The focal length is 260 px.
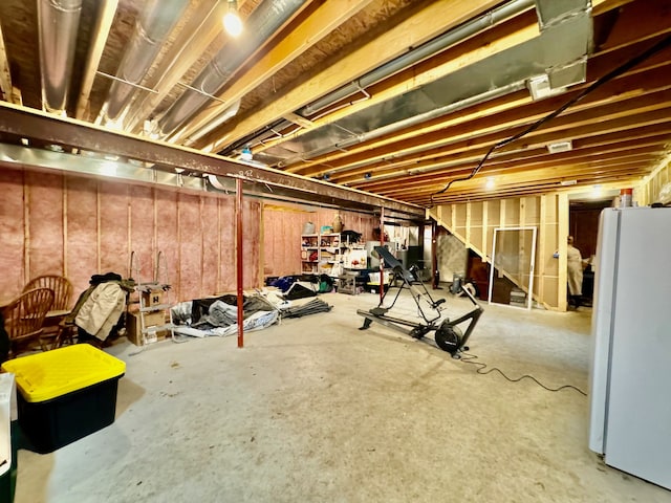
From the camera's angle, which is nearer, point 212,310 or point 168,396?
point 168,396

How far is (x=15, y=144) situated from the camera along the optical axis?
9.78ft

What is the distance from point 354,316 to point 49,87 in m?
4.45

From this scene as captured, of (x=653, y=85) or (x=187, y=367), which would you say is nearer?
(x=653, y=85)

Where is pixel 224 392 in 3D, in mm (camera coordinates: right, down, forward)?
(-975, 1243, 2324)

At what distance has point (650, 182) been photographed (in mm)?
4164

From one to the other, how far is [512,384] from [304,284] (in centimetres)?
484

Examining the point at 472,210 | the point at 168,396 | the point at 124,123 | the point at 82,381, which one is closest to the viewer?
the point at 82,381

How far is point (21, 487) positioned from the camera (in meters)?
1.39

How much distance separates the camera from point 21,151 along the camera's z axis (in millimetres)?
2998

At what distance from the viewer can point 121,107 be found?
7.36 feet

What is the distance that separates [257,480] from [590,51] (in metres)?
3.08

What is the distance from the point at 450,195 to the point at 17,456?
6.63 m

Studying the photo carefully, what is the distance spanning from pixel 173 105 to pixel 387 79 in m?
1.80

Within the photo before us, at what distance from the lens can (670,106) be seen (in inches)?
80.5

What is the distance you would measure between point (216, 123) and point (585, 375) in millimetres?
4419

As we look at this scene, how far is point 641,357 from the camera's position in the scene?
1467 millimetres

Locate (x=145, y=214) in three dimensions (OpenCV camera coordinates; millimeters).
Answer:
(-3145, -615, 4359)

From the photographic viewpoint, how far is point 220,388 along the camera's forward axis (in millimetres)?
2395

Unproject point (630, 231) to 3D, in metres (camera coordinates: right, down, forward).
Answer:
(1.67, -0.12, 1.49)

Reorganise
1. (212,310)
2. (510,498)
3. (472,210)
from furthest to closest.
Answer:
(472,210) → (212,310) → (510,498)

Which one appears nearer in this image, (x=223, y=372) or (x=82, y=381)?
(x=82, y=381)

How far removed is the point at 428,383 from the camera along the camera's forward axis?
8.20 feet
